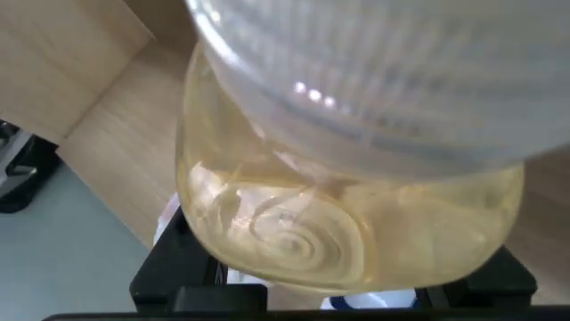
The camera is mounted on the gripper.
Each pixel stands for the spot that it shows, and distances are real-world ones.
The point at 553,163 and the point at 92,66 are 797 millimeters apart.
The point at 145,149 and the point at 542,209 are 616 millimeters apart.
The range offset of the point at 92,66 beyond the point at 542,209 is 240 millimeters.
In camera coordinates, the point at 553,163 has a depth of 371 millimeters.
